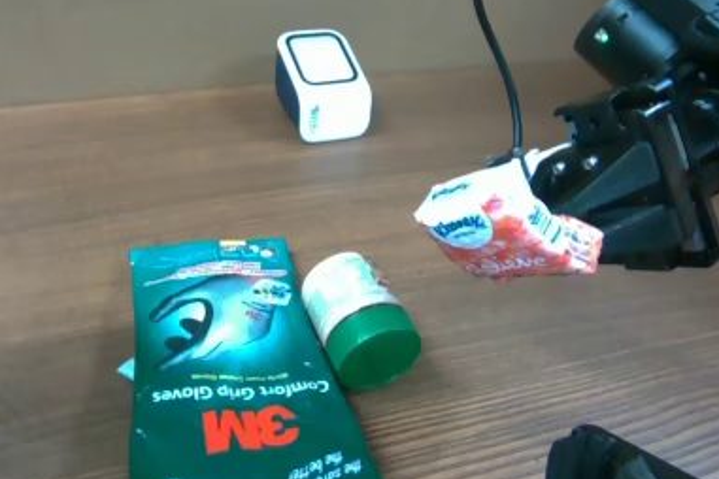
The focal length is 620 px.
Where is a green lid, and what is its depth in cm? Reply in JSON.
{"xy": [372, 346], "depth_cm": 42.1}
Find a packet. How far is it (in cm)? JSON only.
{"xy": [255, 474], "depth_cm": 34.0}
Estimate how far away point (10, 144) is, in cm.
67.3
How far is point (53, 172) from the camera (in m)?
0.638
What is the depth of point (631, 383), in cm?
47.2
